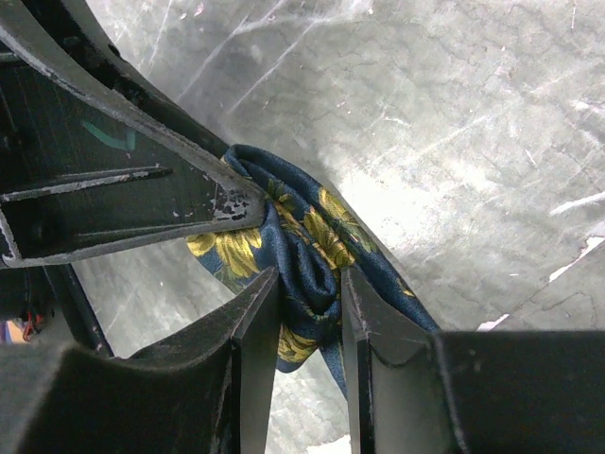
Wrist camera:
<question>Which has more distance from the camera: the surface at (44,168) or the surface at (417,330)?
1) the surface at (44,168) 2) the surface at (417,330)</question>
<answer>1) the surface at (44,168)</answer>
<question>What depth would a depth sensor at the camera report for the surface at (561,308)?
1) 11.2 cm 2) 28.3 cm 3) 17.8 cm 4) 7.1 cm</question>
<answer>1) 11.2 cm</answer>
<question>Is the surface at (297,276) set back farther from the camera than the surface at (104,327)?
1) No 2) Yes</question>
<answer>1) No</answer>
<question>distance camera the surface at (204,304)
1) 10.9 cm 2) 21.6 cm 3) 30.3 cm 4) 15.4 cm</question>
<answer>2) 21.6 cm</answer>
